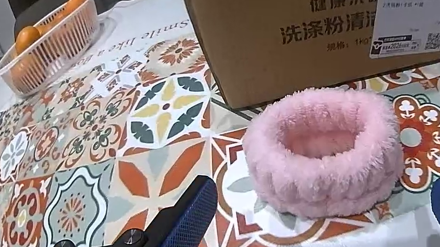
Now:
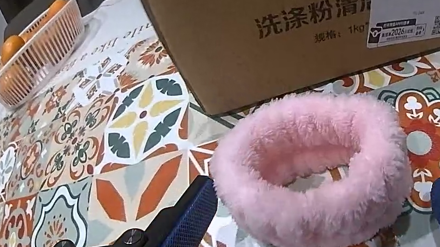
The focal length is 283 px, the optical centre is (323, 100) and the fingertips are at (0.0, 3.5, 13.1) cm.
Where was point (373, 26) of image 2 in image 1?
[375, 40]
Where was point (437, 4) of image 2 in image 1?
[430, 23]
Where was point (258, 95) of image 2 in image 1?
[275, 93]
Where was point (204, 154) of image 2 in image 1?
[226, 141]
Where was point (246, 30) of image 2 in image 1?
[271, 38]
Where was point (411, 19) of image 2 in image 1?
[407, 35]
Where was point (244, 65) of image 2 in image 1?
[267, 67]
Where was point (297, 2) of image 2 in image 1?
[316, 16]
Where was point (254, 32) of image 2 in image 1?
[278, 39]
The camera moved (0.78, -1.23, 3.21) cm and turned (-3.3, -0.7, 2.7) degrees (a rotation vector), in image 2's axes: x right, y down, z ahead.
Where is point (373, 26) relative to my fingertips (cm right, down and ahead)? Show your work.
Match in image 1: (375, 40)
Lens distortion: small
Without the rotation = (375, 40) rotated by (3.3, 0.7, -2.7) degrees = (376, 20)
Parallax in y = 20 - 26 = -6 px, too small to triangulate
Depth ≈ 16.8 cm
Right of the camera = (x - centre x) · depth / focal length = (373 - 323) · 16.8 / 283 = 3.0 cm
Down from the camera = (y - centre y) · depth / focal length = (26 - 100) · 16.8 / 283 = -4.4 cm
Offset = (right, down, depth) - fingertips = (3.0, -4.4, 16.8) - (0.0, 3.5, 13.1) = (3.0, -7.9, 3.7) cm
Would the fingertips close on that exact spot? no
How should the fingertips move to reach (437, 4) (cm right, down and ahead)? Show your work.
Match in image 1: (430, 23)
Lens distortion: too large to triangulate
Depth ≈ 17.0 cm
Right of the camera ≈ 7.5 cm
Down from the camera ≈ -6.4 cm
Offset = (right, down, depth) - fingertips = (7.5, -6.4, 17.0) - (0.0, 3.5, 13.1) = (7.5, -9.9, 3.9) cm
Would the fingertips close on that exact spot? no
